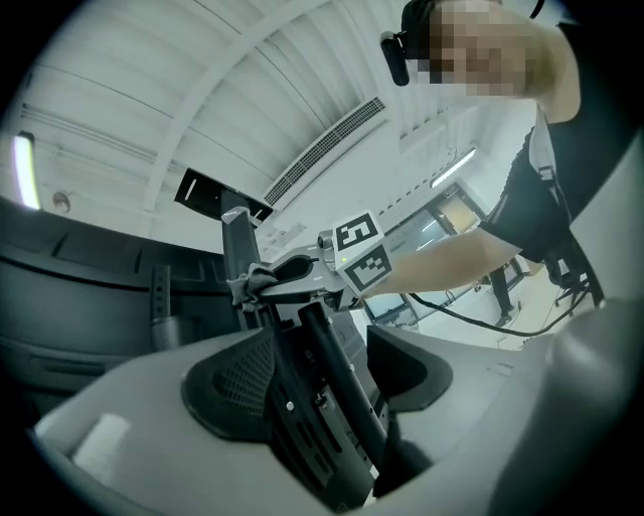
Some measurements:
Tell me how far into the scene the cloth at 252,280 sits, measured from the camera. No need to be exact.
Around 19 cm
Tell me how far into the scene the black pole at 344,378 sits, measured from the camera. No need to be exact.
Around 21 cm
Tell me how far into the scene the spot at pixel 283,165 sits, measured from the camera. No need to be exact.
Around 139 cm
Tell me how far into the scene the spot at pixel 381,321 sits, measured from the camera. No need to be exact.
Around 334 cm
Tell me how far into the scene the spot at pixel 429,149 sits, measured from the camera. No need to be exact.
Around 189 cm
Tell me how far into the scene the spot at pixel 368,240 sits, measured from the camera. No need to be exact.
Around 16 cm
